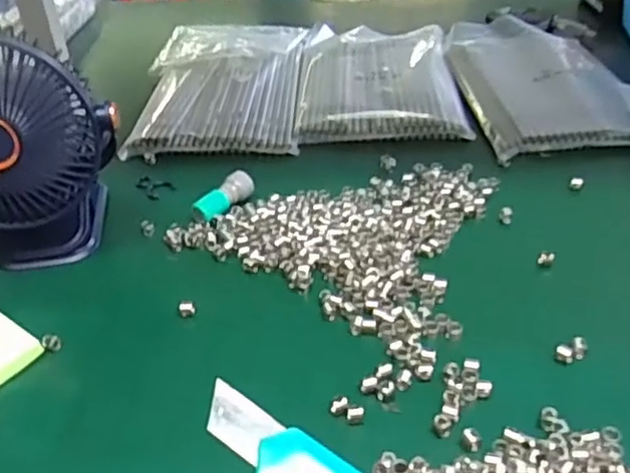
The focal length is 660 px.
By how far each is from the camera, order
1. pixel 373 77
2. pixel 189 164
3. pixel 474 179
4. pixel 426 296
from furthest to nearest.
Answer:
pixel 373 77 > pixel 189 164 > pixel 474 179 > pixel 426 296

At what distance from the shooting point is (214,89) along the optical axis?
775mm

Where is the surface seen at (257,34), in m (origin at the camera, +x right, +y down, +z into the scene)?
(-0.080, -0.279, 0.913)

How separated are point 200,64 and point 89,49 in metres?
0.32

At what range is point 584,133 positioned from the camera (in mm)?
663

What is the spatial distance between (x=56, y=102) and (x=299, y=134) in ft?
0.87

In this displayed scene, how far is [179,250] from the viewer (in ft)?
1.83

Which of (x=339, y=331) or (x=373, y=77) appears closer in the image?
(x=339, y=331)

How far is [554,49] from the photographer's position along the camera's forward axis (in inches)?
32.75

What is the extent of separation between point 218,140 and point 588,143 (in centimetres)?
37.7

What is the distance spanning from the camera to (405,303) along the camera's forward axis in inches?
18.87

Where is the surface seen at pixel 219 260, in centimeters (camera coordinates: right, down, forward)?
(-7.9, 1.9, 54.4)

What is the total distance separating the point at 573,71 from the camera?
772 millimetres

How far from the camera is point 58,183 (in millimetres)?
524

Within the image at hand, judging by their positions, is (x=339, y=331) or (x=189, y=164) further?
(x=189, y=164)

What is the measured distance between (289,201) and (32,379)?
10.22 inches

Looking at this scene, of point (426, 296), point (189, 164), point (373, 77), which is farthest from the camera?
point (373, 77)

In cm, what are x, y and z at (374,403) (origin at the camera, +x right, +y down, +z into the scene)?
(3.7, 10.4, 41.4)

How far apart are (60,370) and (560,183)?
0.45 metres

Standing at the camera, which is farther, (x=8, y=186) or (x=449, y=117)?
(x=449, y=117)

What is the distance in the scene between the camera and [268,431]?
0.24 metres

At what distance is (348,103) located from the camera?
0.75m

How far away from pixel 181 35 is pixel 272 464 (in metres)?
0.80
